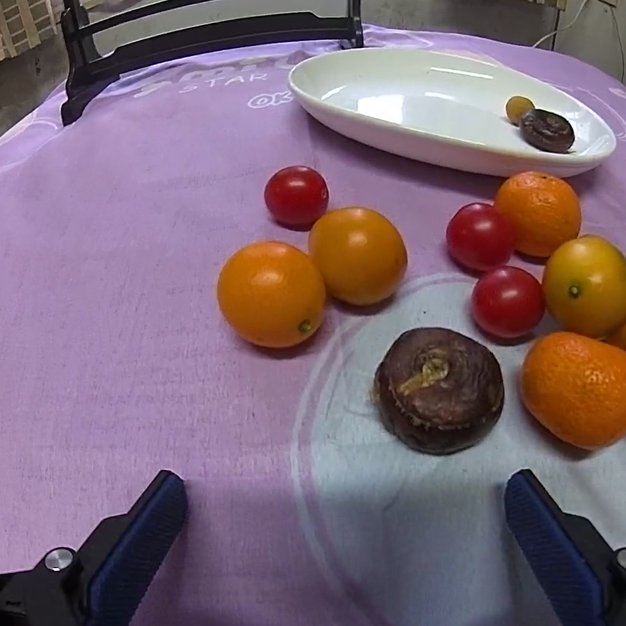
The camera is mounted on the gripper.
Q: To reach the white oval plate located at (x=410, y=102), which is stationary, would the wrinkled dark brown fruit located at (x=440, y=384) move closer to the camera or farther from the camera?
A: Farther.
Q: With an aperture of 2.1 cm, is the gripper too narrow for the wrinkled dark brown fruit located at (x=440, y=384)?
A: Yes.
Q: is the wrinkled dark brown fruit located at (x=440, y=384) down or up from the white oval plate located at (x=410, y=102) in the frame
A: Down.
